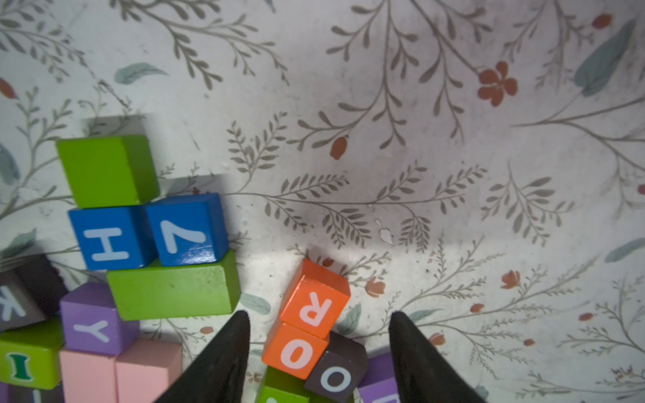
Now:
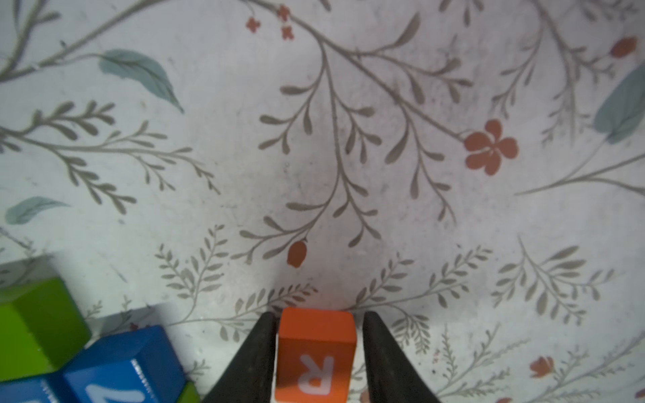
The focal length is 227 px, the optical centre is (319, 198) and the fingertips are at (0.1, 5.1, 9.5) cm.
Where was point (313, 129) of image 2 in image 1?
[370, 44]
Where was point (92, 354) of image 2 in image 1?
[165, 201]
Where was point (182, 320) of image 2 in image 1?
[237, 192]
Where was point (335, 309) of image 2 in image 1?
[359, 201]
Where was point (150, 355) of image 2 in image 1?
[213, 207]
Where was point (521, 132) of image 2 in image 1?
[521, 75]
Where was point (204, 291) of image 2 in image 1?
[260, 168]
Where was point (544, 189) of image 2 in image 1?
[532, 125]
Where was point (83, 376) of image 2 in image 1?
[161, 212]
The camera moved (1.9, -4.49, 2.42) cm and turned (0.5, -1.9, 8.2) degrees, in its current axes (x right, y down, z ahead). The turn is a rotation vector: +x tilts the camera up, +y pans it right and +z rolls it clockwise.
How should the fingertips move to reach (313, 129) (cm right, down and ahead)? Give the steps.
Same point in image 1: (370, 44)
Lens distortion: small, but non-square pixels can throw off triangulation
Depth ≈ 7.8 cm
Right of the camera = (x − centre x) × depth ÷ focal length = (313 − 319) × 7.8 ÷ 227 = -0.2 cm
Down from the camera = (y − centre y) × depth ÷ focal length = (129 − 198) × 7.8 ÷ 227 = -2.4 cm
From the fingertips = (right, down, depth) − fingertips = (-0.2, -2.4, 7.8) − (0.1, 5.1, 9.5) = (-0.3, -7.5, -1.7) cm
Is that point where the fingertips would close? no
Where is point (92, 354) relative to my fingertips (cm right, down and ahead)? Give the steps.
Same point in image 1: (165, 201)
Lens distortion: small
Corrected for the turn = (165, 201) rotated by (-0.5, 1.9, -8.2) degrees = (178, 224)
Parallax in y = 224 − 354 = -130 px
Pixels from centre = 224 − 198 = 26 px
Depth = (focal length × move down − pixels from centre × move ahead) ÷ parallax = (227 × (-4.49) − 26 × 2.42) ÷ (-130) = (-1019.23 − 62.92) ÷ (-130) = -1082.15 ÷ (-130) = 8.3 cm
Right of the camera ≈ -8.4 cm
Down from the camera ≈ 5.4 cm
From the fingertips = (right, down, depth) − fingertips = (-8.4, 5.4, 8.3) − (0.1, 5.1, 9.5) = (-8.5, 0.3, -1.2) cm
Is that point where the fingertips would close? no
